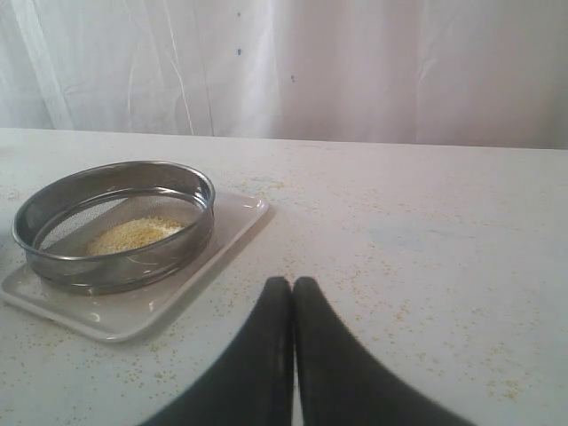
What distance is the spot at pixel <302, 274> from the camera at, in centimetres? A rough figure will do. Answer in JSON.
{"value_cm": 43}
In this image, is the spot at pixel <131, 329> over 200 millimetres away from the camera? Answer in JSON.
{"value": true}
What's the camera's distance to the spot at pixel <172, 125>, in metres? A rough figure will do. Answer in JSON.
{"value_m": 0.92}
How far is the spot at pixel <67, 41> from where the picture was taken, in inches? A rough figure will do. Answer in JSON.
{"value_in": 36}
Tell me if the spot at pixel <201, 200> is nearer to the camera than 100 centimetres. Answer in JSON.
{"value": true}
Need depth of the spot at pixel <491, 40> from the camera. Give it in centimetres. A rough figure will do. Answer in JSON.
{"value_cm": 66}
